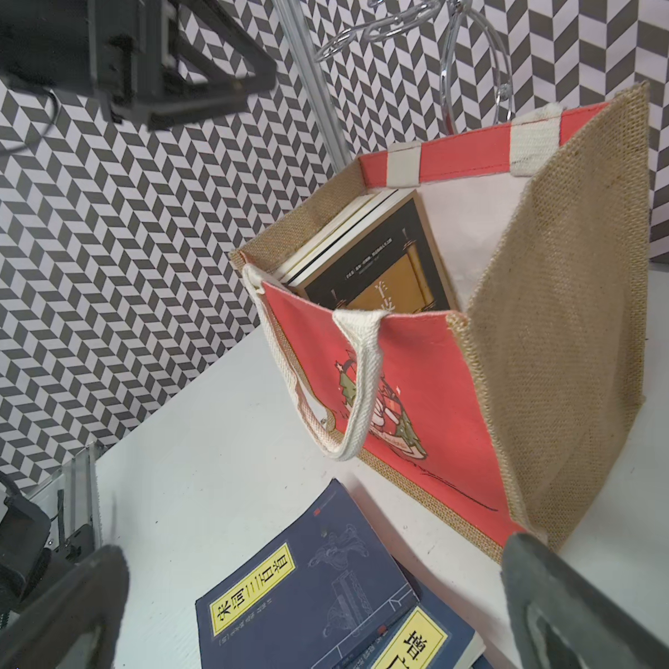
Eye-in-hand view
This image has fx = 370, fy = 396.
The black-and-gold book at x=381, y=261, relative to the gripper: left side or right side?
Right.
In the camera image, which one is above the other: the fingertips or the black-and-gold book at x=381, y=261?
The black-and-gold book at x=381, y=261.
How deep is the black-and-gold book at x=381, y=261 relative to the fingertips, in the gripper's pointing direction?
28.2 centimeters.
